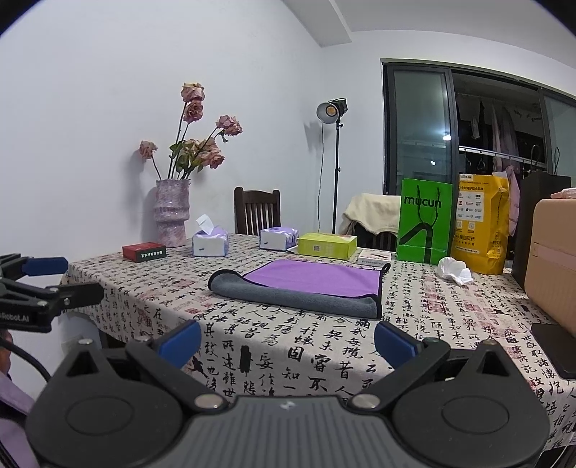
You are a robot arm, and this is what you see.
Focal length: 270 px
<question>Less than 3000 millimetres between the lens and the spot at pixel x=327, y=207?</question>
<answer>yes</answer>
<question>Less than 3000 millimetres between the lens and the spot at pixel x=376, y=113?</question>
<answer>yes</answer>
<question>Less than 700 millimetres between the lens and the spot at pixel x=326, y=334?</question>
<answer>yes</answer>
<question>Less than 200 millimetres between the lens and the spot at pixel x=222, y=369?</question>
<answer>no</answer>
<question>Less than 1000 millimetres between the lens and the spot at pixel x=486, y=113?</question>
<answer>no</answer>
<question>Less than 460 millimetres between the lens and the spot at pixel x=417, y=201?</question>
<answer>no</answer>
